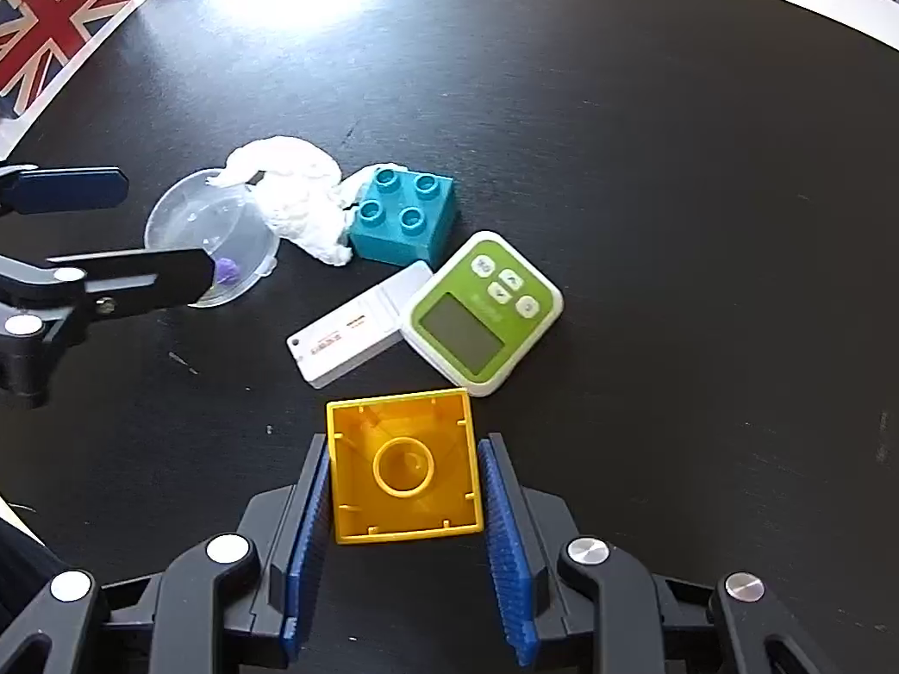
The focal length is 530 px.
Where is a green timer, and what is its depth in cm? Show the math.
Pixel: (482, 312)
Opposite edges: (433, 365), (528, 262)
Apparent size = √((528 - 433)² + (365 - 262)²) = 140 px
True size ≈ 4.7 cm
Depth = focal length · true size / apparent size = 530 · 4.7 / 140 = 17.8 cm
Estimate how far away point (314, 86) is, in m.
0.258
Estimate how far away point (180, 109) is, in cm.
27.8
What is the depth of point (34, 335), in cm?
10.0
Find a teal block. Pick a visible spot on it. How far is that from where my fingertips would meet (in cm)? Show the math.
Where the fingertips would meet: at (406, 467), depth ≈ 12.9 cm
Teal block: at (405, 215), depth ≈ 18.3 cm
Ahead = object depth - fingertip depth = 18.3 - 12.9 = 5.4 cm
Right of the fingertips ≈ 0.0 cm
Down from the fingertips ≈ -7.4 cm
Total distance = √(ahead² + right² + down²) = √(5.4² + 0.0² + (-7.4)²) = 9.2 cm
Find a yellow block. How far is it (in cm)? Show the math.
Pixel: (405, 476)
Opposite edges: (396, 396), (410, 539)
Apparent size = √((410 - 396)² + (539 - 396)²) = 144 px
True size ≈ 3.1 cm
Depth = focal length · true size / apparent size = 530 · 3.1 / 144 = 11.4 cm
